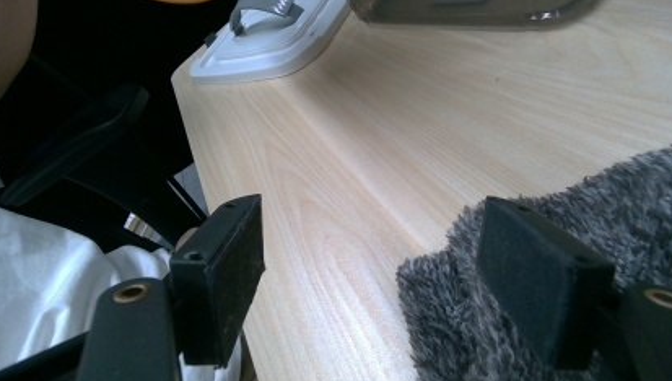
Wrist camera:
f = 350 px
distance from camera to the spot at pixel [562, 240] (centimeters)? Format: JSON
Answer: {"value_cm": 6.9}
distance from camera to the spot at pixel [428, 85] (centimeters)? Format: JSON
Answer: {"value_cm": 23.4}
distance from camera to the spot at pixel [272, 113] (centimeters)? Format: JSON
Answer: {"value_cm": 31.9}
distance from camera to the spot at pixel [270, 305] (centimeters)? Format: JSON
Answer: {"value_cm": 19.8}
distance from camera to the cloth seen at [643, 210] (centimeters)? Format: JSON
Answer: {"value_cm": 10.5}
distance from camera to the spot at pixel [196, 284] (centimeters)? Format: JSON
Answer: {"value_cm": 6.8}
